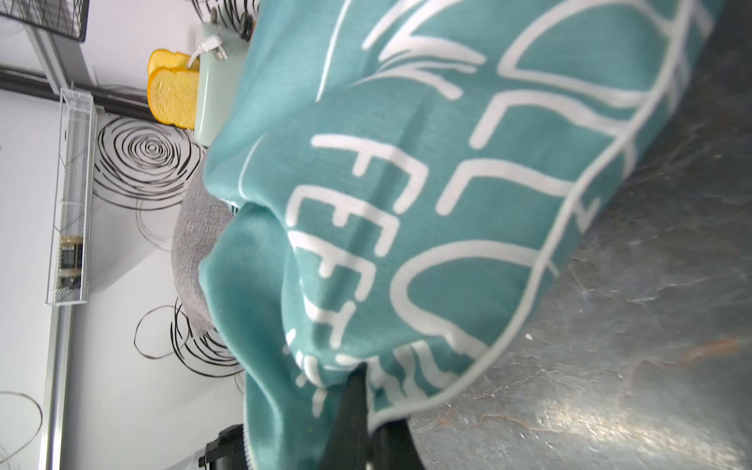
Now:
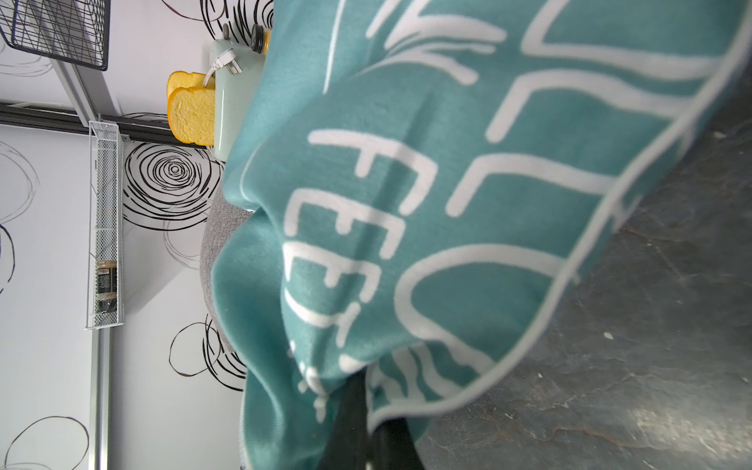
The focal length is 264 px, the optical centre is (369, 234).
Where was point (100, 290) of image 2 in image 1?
[63, 266]
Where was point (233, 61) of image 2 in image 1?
[219, 47]
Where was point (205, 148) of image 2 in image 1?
[185, 129]
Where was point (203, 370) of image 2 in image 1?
[170, 354]
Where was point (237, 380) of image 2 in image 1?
[205, 365]
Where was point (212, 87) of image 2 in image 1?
[195, 70]
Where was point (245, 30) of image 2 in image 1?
[234, 15]
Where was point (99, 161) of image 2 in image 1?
[69, 132]
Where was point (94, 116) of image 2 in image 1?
[67, 83]
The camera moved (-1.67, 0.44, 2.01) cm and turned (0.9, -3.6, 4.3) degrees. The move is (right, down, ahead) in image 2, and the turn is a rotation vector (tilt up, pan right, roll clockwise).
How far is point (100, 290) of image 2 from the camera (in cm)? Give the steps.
Same point in image 1: (63, 266)
Lens distortion: small
Corrected for the turn = (63, 266) rotated by (-0.9, 3.6, -4.3) degrees = (102, 289)
Shift in x = 102 - 100 = 2 px, too small to triangulate
Estimated depth ≈ 56.3 cm
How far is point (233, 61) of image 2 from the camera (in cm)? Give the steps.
Same point in image 1: (219, 47)
Lens distortion: small, but non-square pixels can throw off triangulation
Estimated depth ≈ 47.4 cm
